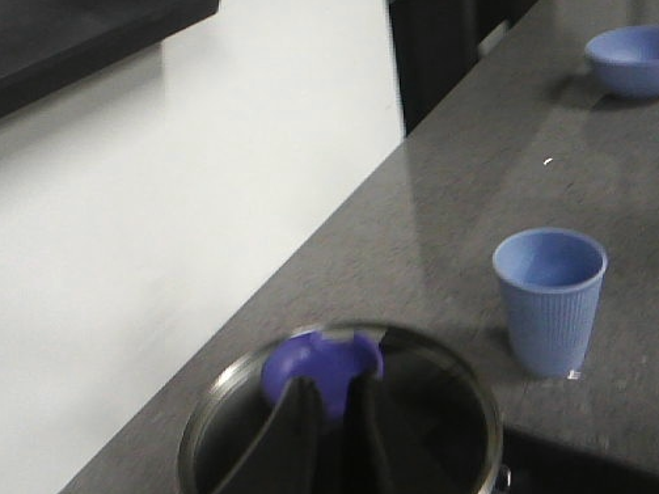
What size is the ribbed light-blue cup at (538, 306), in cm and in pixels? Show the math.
True size ≈ 11.8 cm
Edge pixels: (525, 367), (557, 228)
Apparent size = √((557 - 525)² + (367 - 228)²) = 143 px
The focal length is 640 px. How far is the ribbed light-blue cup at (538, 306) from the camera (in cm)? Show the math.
Depth = focal length · true size / apparent size = 640 · 11.8 / 143 = 52.8 cm
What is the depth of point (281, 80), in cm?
67.3
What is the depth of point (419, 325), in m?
0.61
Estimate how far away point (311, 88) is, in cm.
72.2
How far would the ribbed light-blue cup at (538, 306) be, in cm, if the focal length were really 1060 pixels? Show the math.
Depth = focal length · true size / apparent size = 1060 · 11.8 / 143 = 87.5 cm
